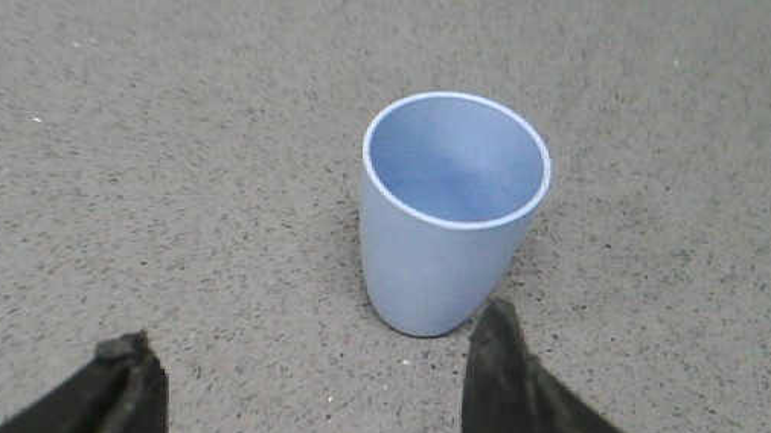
What's the end-to-end length of the blue cup at column 457, row 168? Roughly is fine. Answer in a sentence.
Answer: It measures roughly 11 cm.
What's the minimum gripper opening that fits around the blue cup at column 457, row 168? Roughly is fine. Answer in a sentence.
Answer: I'd estimate 7 cm.
What depth does the camera see the blue cup at column 457, row 168 at? Roughly is fine. Tell me briefly.
Answer: Estimated at 37 cm.
